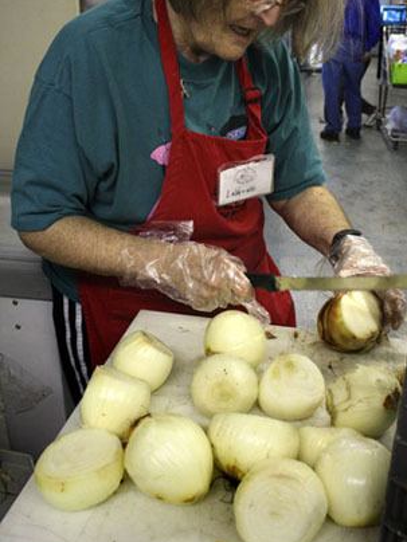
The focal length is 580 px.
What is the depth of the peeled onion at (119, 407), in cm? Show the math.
Opposite edges: (87, 387), (147, 414)
Physical span ≈ 8.6 cm
Span in the image = √((147 - 87)² + (414 - 387)²) = 66 px
Distance = focal length × physical span / span in the image = 580 × 8.6 / 66 = 75.6 cm
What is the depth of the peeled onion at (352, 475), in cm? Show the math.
Opposite edges: (353, 434), (353, 528)
Physical span ≈ 10.6 cm
Span in the image = 528 - 434 = 94 px
Distance = focal length × physical span / span in the image = 580 × 10.6 / 94 = 65.4 cm
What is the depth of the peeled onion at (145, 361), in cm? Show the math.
Opposite edges: (118, 343), (170, 375)
Physical span ≈ 8.9 cm
Span in the image = √((170 - 118)² + (375 - 343)²) = 61 px
Distance = focal length × physical span / span in the image = 580 × 8.9 / 61 = 84.6 cm
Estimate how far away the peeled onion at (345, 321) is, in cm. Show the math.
Opposite edges: (316, 321), (382, 321)
Physical span ≈ 10.6 cm
Span in the image = 382 - 316 = 66 px
Distance = focal length × physical span / span in the image = 580 × 10.6 / 66 = 93.2 cm
